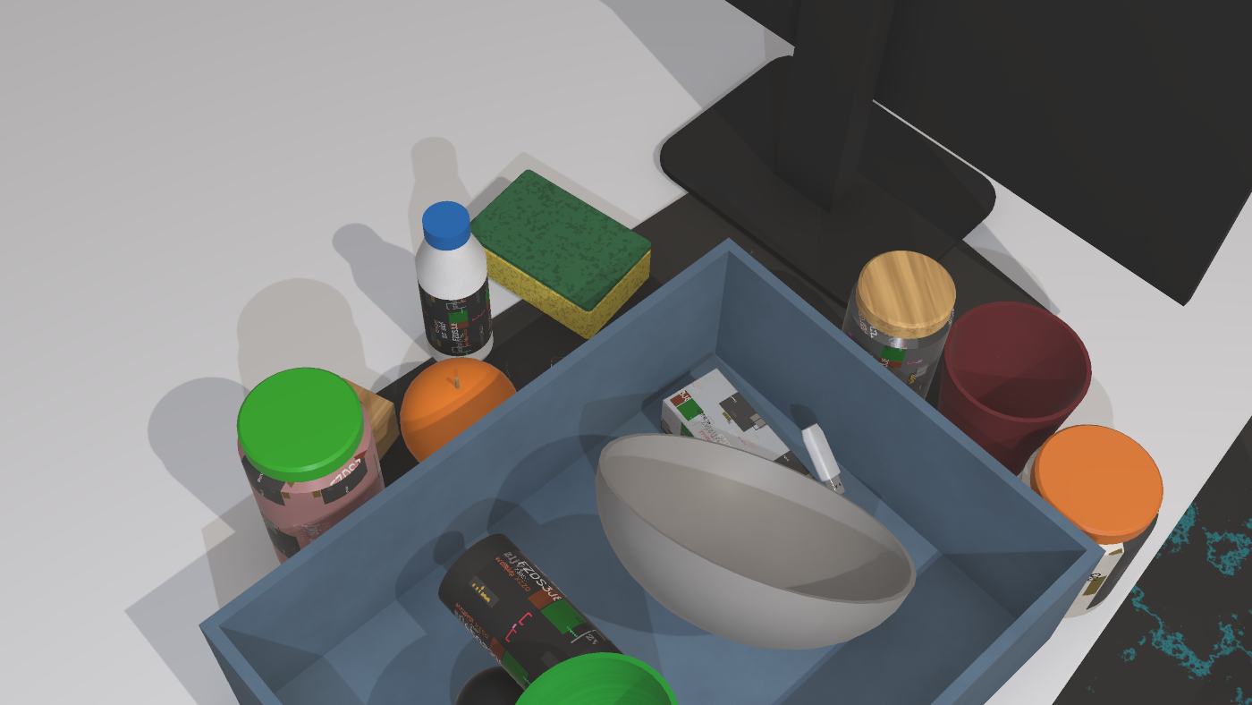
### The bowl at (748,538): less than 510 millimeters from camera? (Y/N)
N

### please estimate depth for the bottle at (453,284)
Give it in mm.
951

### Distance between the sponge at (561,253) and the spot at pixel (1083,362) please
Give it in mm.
359

